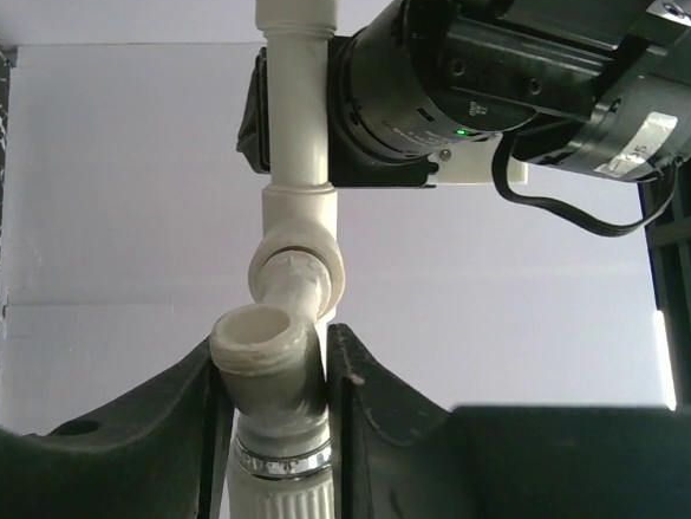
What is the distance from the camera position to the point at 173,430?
0.223 ft

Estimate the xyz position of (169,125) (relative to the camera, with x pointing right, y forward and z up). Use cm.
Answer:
(-26.5, 75.3, 20.0)

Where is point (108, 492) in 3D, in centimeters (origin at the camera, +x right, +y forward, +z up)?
(-2.3, 4.7, -2.3)

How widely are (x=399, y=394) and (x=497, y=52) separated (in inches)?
4.47

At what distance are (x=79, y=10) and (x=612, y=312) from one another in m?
0.891

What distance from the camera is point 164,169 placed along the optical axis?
0.740m

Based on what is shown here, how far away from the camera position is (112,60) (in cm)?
75.9

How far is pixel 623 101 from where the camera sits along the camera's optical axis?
0.177 meters

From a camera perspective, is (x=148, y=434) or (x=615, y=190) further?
(x=615, y=190)

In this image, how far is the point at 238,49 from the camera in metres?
0.792

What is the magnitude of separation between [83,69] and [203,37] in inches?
7.44

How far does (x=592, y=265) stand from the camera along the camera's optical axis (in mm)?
811

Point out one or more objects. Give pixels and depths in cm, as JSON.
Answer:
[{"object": "white faucet", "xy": [268, 351], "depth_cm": 10.8}]

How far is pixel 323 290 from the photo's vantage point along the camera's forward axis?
7.43 inches

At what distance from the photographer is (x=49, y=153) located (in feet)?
2.352

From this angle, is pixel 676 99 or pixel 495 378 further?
pixel 495 378

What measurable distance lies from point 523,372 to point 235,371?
0.728m

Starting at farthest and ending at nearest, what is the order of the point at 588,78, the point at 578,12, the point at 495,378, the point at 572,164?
the point at 495,378
the point at 572,164
the point at 588,78
the point at 578,12
